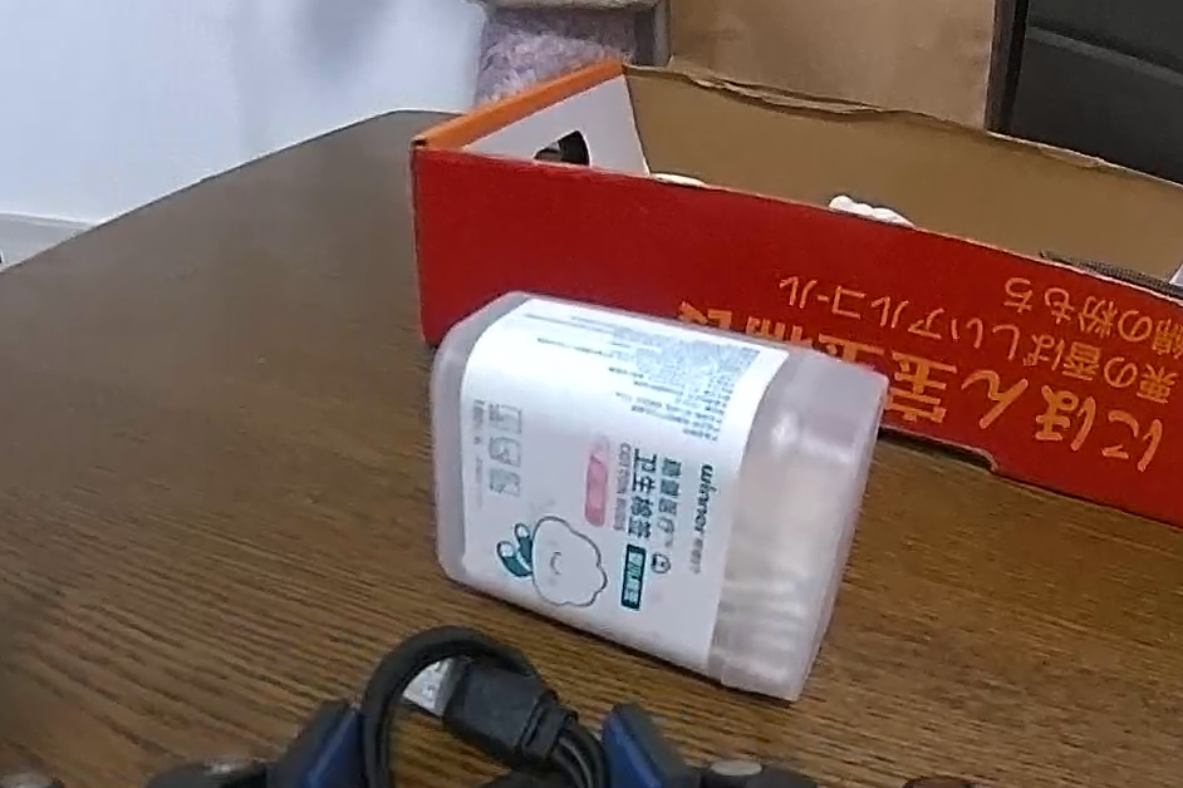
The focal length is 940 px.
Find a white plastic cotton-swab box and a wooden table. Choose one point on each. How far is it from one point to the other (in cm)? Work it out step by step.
White plastic cotton-swab box: pixel (646, 484), depth ≈ 16.7 cm
Wooden table: pixel (181, 403), depth ≈ 29.1 cm
Difference in the image plane ≈ 13.1 cm
Depth difference = 29.1 - 16.7 = 12.4 cm
Straight-line distance = √(difference in the image plane² + depth difference²) = √(13.1² + 12.4²) = 18.0 cm
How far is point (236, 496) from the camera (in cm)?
24.7
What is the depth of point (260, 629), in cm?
20.5
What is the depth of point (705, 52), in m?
0.534
